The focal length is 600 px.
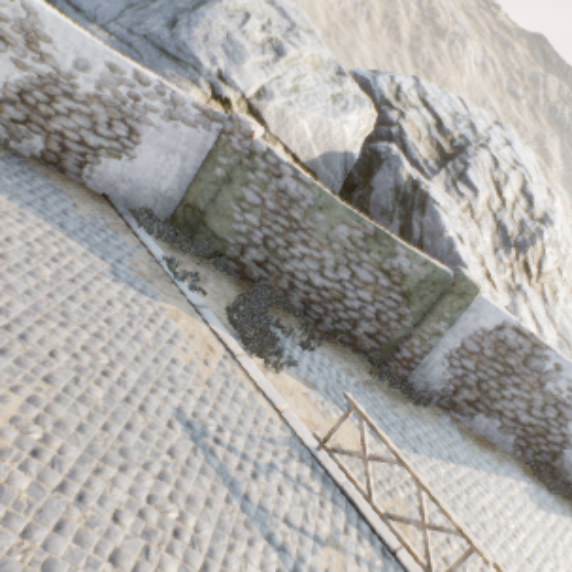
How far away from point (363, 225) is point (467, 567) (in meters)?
7.43

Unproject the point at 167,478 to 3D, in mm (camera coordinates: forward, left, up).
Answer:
(8377, 1599, -2647)

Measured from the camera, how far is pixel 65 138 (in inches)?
538

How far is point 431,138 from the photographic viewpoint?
854 inches

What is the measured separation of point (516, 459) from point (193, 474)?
398 inches

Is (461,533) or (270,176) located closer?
(461,533)

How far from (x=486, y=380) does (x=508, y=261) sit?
6.90m

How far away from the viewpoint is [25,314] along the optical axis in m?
9.53

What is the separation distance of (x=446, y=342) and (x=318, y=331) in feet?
10.4

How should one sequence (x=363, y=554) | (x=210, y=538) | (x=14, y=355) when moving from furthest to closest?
1. (x=363, y=554)
2. (x=14, y=355)
3. (x=210, y=538)

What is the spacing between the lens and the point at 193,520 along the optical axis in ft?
26.4

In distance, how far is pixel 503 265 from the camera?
20148 mm

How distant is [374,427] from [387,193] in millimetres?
8397

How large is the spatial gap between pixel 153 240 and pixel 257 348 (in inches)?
144

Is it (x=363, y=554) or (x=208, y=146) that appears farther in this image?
(x=208, y=146)

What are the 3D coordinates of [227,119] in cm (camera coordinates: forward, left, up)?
(1365, 125, 369)

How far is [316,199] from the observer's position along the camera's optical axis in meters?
13.9

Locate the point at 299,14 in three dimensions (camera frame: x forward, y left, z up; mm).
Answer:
(19277, -493, 8573)

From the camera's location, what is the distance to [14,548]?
6470mm

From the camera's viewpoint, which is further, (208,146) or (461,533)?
(208,146)

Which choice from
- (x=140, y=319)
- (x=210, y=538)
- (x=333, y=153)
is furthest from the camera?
(x=333, y=153)

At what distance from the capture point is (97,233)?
12748mm

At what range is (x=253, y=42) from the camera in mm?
16049
